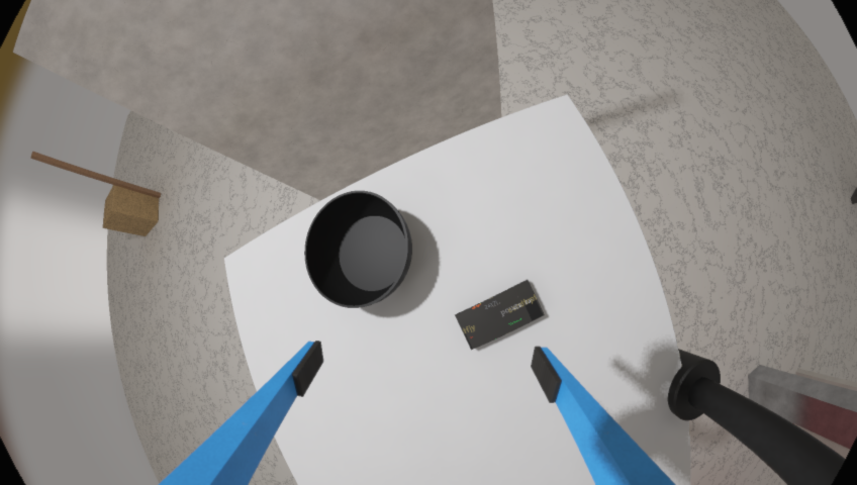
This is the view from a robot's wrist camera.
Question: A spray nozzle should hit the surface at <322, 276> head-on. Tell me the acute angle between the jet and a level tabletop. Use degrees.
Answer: Roughly 12 degrees.

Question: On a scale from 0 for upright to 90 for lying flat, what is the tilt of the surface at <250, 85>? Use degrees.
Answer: Roughly 0 degrees.

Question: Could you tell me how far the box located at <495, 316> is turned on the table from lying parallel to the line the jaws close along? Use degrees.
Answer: Roughly 27 degrees.

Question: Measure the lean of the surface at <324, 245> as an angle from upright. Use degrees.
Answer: Roughly 19 degrees.

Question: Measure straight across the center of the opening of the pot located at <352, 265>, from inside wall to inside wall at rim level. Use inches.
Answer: Roughly 5.3 inches.

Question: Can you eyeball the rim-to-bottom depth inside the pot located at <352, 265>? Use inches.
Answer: Roughly 2.2 inches.

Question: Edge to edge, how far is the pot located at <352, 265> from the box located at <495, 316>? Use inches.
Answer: Roughly 2.9 inches.

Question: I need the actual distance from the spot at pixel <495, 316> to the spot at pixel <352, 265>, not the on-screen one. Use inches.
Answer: Roughly 7.9 inches.

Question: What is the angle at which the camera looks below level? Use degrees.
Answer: Roughly 74 degrees.

